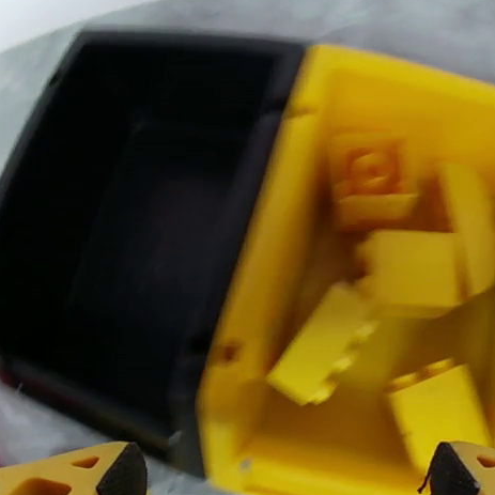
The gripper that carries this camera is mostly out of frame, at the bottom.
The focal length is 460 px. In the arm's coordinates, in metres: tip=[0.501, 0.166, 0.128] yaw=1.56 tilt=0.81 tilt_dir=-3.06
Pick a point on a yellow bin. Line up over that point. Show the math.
Yellow bin: pixel (331, 457)
Where the gripper would land: (312, 430)
Offset right in the image ≈ 0.008 m
Offset up in the image ≈ -0.011 m
Image right, in the arm's axes = (cos(yaw), sin(yaw)) = (cos(1.56), sin(1.56)) = (0.011, 1.000)
Image up, in the arm's axes = (-sin(yaw), cos(yaw)) = (-1.000, 0.011)
Move = offset right × image right + offset up × image up = 0.008 × (0.011, 1.000) + (-0.011) × (-1.000, 0.011) = (0.011, 0.008) m
New position = tip + move = (0.501, 0.166) + (0.011, 0.008) = (0.512, 0.174) m
Distance to move = √(0.011² + 0.008²) = 0.014 m
Lined up before moving (within 0.02 m)? 0.014 < 0.02, so yes
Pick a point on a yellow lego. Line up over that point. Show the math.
Yellow lego: pixel (323, 349)
Where the gripper would land: (312, 430)
Offset right in the image ≈ 0.006 m
Offset up in the image ≈ 0.035 m
Image right, in the arm's axes = (cos(yaw), sin(yaw)) = (cos(1.56), sin(1.56)) = (0.011, 1.000)
Image up, in the arm's axes = (-sin(yaw), cos(yaw)) = (-1.000, 0.011)
Move = offset right × image right + offset up × image up = 0.006 × (0.011, 1.000) + 0.035 × (-1.000, 0.011) = (-0.035, 0.006) m
New position = tip + move = (0.501, 0.166) + (-0.035, 0.006) = (0.466, 0.172) m
Distance to move = √((-0.035)² + 0.006²) = 0.036 m
Lined up before moving (within 0.02 m)? 0.036 ≥ 0.02, so no
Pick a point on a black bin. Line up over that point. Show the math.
Black bin: pixel (104, 258)
Where the gripper would land: (312, 430)
Offset right in the image ≈ -0.110 m
Offset up in the image ≈ 0.087 m
Image right, in the arm's axes = (cos(yaw), sin(yaw)) = (cos(1.56), sin(1.56)) = (0.011, 1.000)
Image up, in the arm's axes = (-sin(yaw), cos(yaw)) = (-1.000, 0.011)
Move = offset right × image right + offset up × image up = -0.110 × (0.011, 1.000) + 0.087 × (-1.000, 0.011) = (-0.088, -0.109) m
New position = tip + move = (0.501, 0.166) + (-0.088, -0.109) = (0.413, 0.057) m
Distance to move = √((-0.088)² + (-0.109)²) = 0.140 m
Lined up before moving (within 0.02 m)? 0.140 ≥ 0.02, so no
